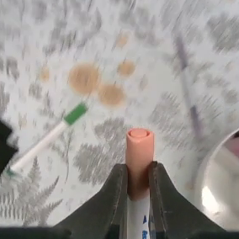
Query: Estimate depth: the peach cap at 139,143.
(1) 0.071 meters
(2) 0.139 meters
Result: 2
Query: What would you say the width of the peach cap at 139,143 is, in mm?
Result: 11 millimeters.
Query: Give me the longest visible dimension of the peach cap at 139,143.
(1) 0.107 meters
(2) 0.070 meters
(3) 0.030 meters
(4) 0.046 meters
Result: 3
